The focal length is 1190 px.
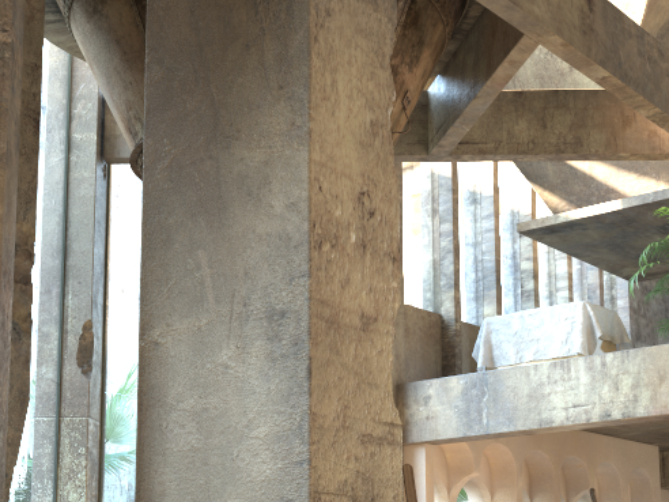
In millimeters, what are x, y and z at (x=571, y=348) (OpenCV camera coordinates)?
(2652, 1086, 13192)

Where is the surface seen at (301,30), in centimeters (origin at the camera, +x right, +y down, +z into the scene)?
(-14, -96, 543)

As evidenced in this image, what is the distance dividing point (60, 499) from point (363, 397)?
6.19 m

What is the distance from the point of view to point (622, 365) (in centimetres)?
1202

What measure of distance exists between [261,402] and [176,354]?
0.62 metres

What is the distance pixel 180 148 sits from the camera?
5.82 meters

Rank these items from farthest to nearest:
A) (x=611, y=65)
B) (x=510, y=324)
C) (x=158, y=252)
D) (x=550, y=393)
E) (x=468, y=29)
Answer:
(x=510, y=324), (x=550, y=393), (x=468, y=29), (x=611, y=65), (x=158, y=252)

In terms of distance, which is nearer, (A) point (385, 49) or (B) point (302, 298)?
(B) point (302, 298)

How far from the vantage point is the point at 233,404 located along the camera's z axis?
5.22 m

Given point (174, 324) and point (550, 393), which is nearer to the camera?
point (174, 324)

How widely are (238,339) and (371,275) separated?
66 centimetres

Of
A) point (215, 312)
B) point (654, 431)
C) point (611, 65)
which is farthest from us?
point (654, 431)

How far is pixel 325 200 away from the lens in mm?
5250

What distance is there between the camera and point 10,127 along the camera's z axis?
590 centimetres

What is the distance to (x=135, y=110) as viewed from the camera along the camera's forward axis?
910 cm

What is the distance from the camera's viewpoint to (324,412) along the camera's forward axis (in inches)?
196

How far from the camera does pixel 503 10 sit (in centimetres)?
875

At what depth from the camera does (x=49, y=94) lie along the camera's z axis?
3828 centimetres

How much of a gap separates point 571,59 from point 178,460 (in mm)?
5422

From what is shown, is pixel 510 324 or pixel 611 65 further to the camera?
pixel 510 324

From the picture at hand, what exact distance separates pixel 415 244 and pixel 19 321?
26206mm

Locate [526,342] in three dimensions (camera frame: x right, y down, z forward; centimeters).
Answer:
(221, 104, 1361)

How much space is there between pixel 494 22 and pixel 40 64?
3.54 meters
